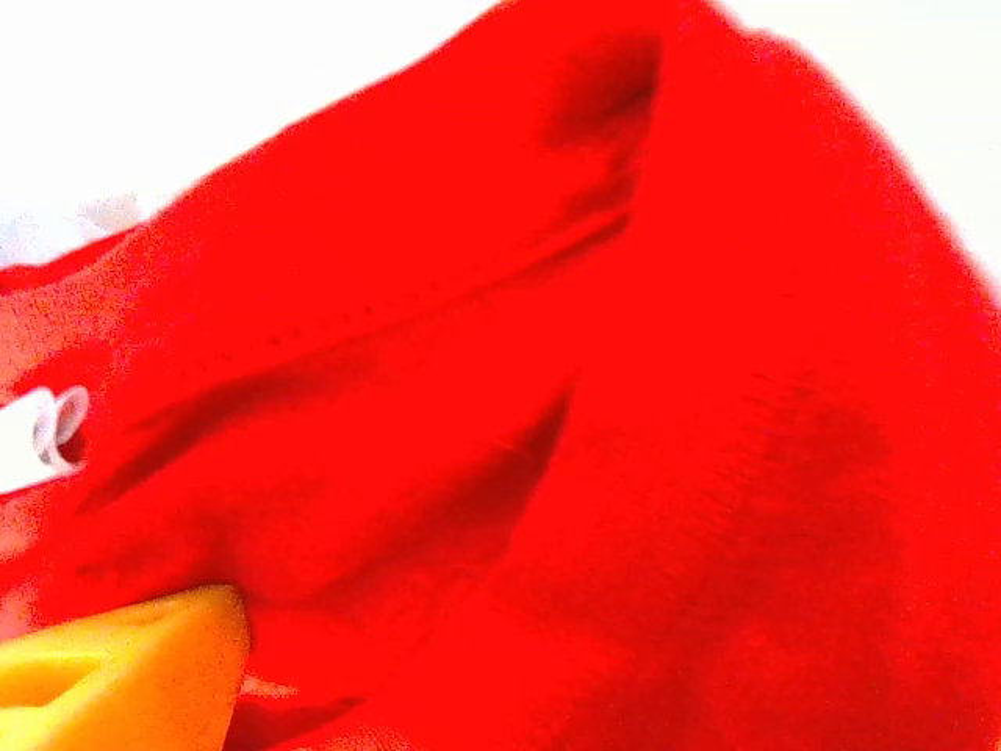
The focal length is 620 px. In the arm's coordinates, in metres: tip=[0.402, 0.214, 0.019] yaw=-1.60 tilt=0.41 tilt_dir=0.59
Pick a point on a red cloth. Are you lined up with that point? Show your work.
Red cloth: at (560, 384)
Where the gripper would land: (505, 614)
Offset right in the image: about 0.009 m
Offset up in the image: about 0.036 m
Image right, in the arm's axes = (cos(yaw), sin(yaw)) = (cos(-1.60), sin(-1.60)) = (-0.029, -1.000)
Image up, in the arm's axes = (-sin(yaw), cos(yaw)) = (1.000, -0.029)
Move = offset right * image right + offset up * image up = 0.009 * (-0.029, -1.000) + 0.036 * (1.000, -0.029) = (0.036, -0.010) m
New position = tip + move = (0.402, 0.214) + (0.036, -0.010) = (0.438, 0.204) m
Length of the move = sqrt(0.036^2 + (-0.010)^2) = 0.037 m
Lined up (within 0.02 m)? 0.037 >= 0.02, so no
